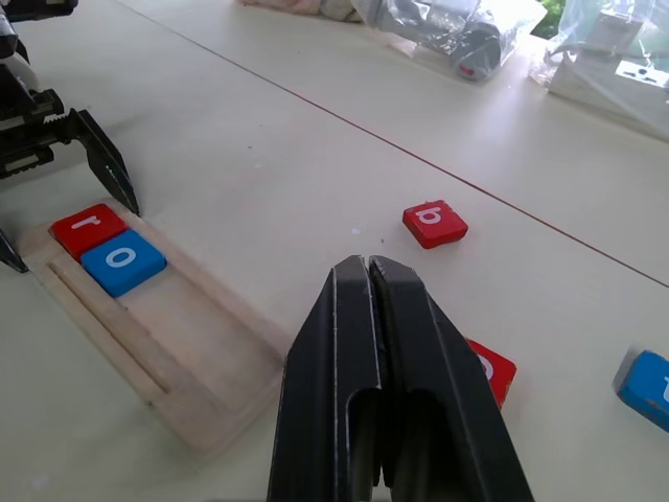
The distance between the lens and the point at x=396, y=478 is 6.5 cm.
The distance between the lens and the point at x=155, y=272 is 22.0 cm.
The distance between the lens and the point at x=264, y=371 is 18.4 cm.
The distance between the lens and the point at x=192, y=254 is 23.5 cm.
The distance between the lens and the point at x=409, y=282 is 7.8 cm.
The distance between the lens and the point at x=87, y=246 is 22.1 cm.
